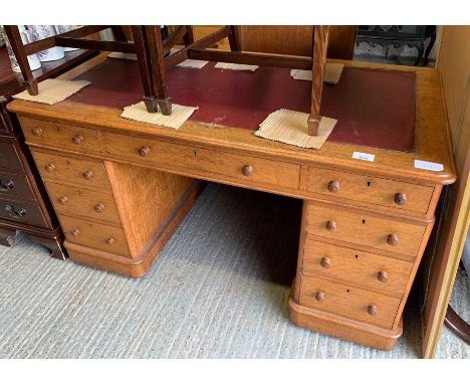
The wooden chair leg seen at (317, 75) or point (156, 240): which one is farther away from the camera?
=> point (156, 240)
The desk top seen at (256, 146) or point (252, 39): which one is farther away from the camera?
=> point (252, 39)
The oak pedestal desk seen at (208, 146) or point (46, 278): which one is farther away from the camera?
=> point (46, 278)
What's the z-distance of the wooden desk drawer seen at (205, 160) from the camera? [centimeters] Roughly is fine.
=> 210 cm
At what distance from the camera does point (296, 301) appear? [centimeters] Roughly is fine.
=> 236 cm
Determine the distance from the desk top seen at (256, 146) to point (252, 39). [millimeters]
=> 866 mm
